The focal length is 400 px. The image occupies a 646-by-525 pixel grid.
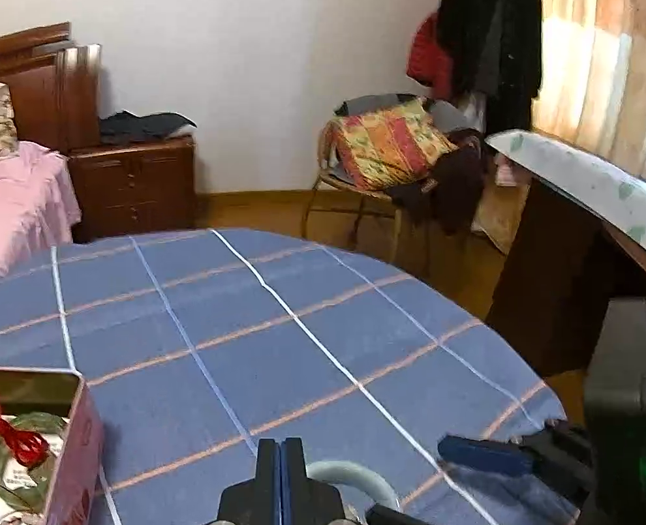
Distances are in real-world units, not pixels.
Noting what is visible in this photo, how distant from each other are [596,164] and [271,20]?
5.312 feet

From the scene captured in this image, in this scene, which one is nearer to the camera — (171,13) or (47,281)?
(47,281)

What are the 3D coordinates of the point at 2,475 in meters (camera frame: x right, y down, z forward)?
(-0.182, 0.112, 0.150)

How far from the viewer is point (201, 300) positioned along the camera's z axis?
0.338m

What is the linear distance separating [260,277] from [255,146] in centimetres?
186.8

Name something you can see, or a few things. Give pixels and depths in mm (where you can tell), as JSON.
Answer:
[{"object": "pale jade bangle", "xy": [351, 473]}, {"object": "pink tin", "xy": [61, 503], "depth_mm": 127}, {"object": "blue checked tablecloth", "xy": [270, 314], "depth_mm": 336}, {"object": "red knotted cord", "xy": [15, 434]}, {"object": "green bangle", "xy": [26, 471]}]

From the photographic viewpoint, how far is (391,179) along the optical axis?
55.68 inches

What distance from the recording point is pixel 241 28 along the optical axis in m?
1.755

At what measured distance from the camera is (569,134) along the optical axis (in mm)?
1679

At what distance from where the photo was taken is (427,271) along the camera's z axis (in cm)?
181.1

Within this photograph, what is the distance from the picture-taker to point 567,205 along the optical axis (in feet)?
3.330

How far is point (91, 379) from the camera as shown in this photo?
0.241 metres

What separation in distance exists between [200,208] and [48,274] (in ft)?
5.956

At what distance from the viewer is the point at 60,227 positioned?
114.5 centimetres

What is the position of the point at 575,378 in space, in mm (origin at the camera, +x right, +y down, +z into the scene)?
(1002, 388, 1303)

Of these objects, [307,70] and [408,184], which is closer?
[408,184]

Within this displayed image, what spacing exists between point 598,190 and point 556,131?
1.092m

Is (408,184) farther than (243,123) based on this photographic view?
No
